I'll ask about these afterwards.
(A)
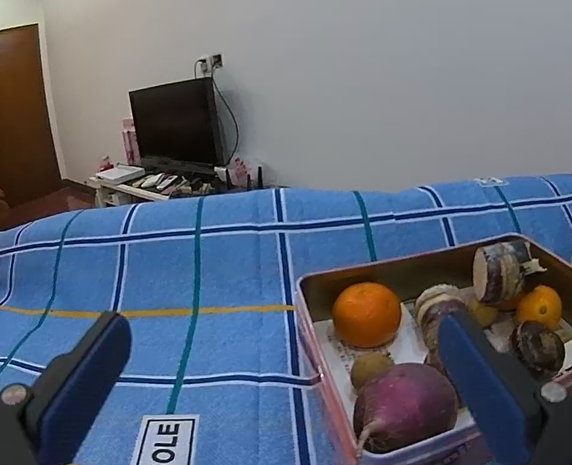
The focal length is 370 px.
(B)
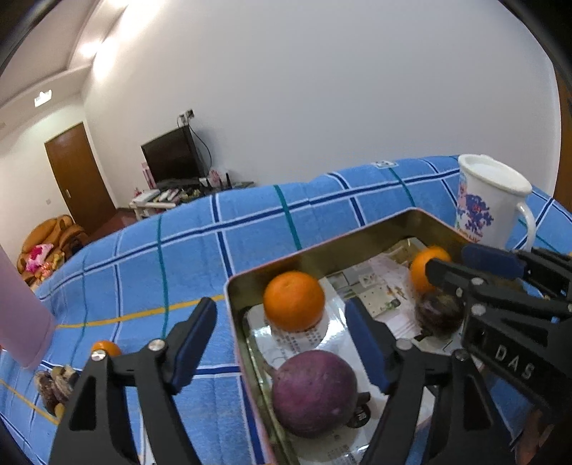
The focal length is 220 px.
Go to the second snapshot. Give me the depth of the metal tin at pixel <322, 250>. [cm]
17.9 centimeters.
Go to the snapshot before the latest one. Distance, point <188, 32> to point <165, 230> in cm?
180.0 centimeters.
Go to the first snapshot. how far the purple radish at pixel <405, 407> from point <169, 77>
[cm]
220.4 centimeters.
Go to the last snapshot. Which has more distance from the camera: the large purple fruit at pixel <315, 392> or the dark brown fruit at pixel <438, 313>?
The dark brown fruit.
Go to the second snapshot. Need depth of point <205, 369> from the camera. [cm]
14.6 centimeters.
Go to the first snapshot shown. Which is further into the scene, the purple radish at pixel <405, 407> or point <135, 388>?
Point <135, 388>.
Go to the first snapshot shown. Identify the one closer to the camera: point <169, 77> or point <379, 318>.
Point <379, 318>.
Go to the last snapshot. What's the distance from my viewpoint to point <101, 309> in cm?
21.0 centimeters.
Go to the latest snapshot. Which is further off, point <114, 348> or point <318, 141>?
Point <318, 141>.
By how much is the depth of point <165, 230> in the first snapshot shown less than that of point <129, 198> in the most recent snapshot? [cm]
249.9 centimeters.
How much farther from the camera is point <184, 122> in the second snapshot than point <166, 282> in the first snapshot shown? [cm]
109.3 centimeters.
